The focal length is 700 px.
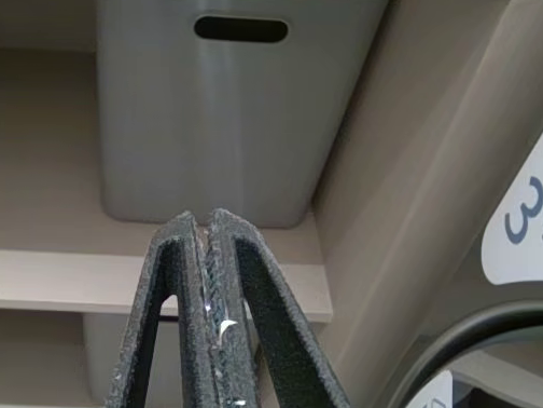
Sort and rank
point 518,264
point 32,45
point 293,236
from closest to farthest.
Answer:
point 518,264 < point 293,236 < point 32,45

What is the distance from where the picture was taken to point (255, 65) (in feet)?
2.077

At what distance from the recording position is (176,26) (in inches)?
23.33

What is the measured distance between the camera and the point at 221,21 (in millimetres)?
609

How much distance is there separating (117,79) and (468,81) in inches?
11.63

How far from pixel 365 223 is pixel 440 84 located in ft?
0.558

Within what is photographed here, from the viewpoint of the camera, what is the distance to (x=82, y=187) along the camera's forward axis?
79.9 cm

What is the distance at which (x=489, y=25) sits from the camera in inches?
18.62

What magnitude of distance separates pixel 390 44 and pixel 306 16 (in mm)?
78

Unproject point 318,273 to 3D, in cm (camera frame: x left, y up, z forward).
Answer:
(-4.7, -7.5, 77.8)

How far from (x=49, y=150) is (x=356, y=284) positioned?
1.327ft

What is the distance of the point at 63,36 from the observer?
0.955 m

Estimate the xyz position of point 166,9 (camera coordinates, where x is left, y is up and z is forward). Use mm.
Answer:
(88, 158, 582)

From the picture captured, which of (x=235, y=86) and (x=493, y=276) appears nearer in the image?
(x=493, y=276)

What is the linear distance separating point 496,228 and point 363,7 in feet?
0.800

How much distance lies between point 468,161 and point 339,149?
22.6cm

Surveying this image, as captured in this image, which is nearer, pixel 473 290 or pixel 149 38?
pixel 473 290

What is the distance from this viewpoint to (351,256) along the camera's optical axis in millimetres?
697

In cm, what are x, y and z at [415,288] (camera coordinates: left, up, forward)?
(-11.8, -7.2, 62.6)

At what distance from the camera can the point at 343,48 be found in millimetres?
634

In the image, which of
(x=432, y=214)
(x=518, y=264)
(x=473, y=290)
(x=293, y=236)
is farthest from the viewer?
(x=293, y=236)

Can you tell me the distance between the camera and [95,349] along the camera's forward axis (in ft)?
2.972

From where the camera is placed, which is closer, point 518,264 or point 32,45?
point 518,264
